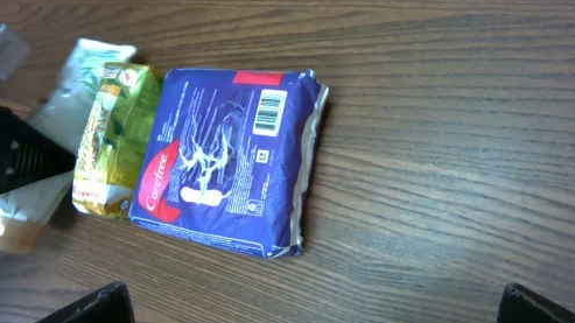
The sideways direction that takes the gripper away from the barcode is right.
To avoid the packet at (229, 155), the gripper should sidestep right.
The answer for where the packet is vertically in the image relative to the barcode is down.
